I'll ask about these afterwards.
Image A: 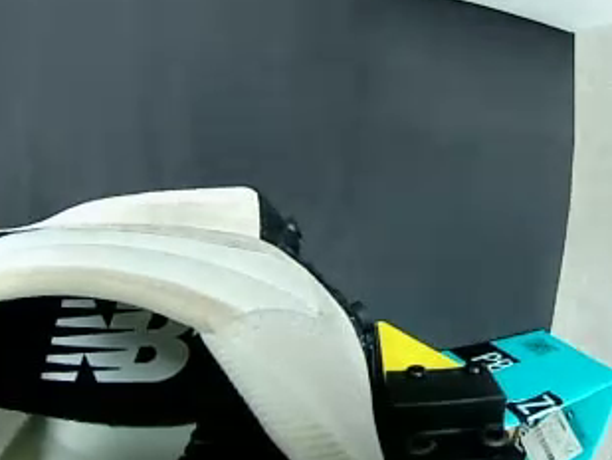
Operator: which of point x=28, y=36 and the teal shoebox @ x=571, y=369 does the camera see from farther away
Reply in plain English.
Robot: The teal shoebox @ x=571, y=369 is further.
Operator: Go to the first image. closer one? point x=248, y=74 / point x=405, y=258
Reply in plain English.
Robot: Point x=248, y=74 is closer to the camera.
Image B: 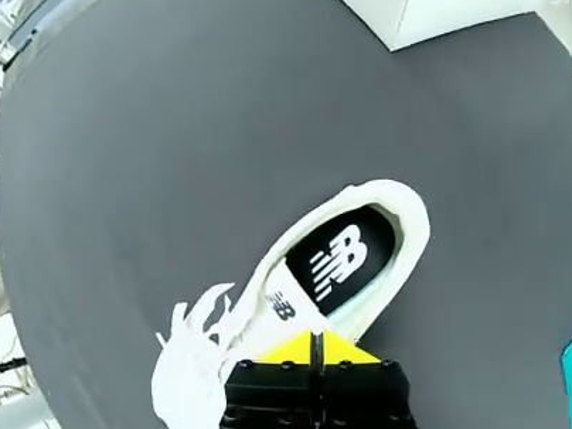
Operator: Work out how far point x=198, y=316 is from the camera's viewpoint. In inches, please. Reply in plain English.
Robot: Roughly 10.2 inches.
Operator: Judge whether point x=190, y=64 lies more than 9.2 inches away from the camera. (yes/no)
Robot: yes
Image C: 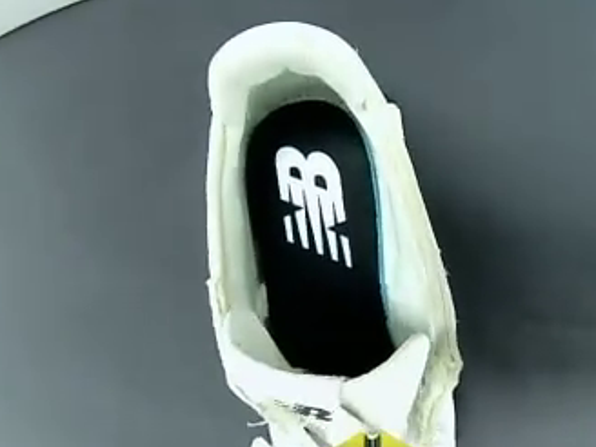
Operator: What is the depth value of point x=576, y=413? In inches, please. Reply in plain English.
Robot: 7.5 inches.
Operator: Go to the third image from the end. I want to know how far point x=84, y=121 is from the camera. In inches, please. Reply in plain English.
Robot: Approximately 13.1 inches.
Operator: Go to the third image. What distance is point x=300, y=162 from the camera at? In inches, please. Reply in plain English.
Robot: I'd say 6.8 inches.
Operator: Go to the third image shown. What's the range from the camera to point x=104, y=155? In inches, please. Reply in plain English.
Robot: Close to 9.2 inches.
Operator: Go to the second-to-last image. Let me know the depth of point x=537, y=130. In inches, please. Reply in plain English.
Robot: It's roughly 9.5 inches from the lens.
